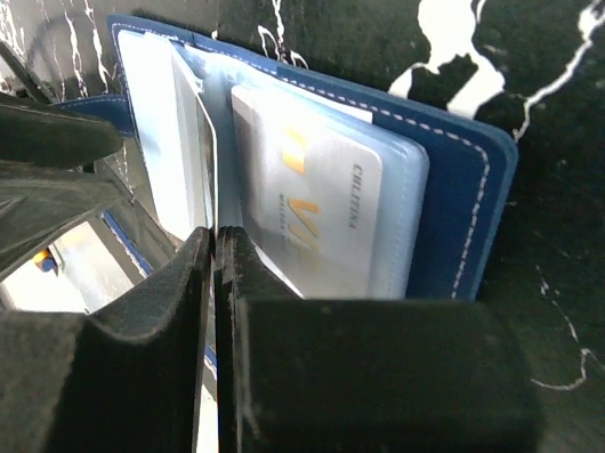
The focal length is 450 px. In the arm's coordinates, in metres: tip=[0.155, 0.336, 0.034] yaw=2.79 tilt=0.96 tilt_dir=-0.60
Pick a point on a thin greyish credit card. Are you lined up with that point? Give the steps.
Thin greyish credit card: at (200, 151)
Spot straight below the gripper: (223, 230)
Error right in the picture ≈ -0.024 m
Error up in the picture ≈ 0.016 m
Picture right, in the arm's axes = (cos(yaw), sin(yaw)) = (cos(2.79), sin(2.79)) = (-0.939, 0.344)
Picture up, in the arm's axes = (-sin(yaw), cos(yaw)) = (-0.344, -0.939)
Move = error right * picture right + error up * picture up = -0.024 * (-0.939, 0.344) + 0.016 * (-0.344, -0.939) = (0.017, -0.023) m
Goal = tip + move = (0.155, 0.336) + (0.017, -0.023) = (0.172, 0.313) m
Length of the move = sqrt(0.017^2 + (-0.023)^2) = 0.029 m
Lined up (within 0.02 m)? 0.029 >= 0.02, so no
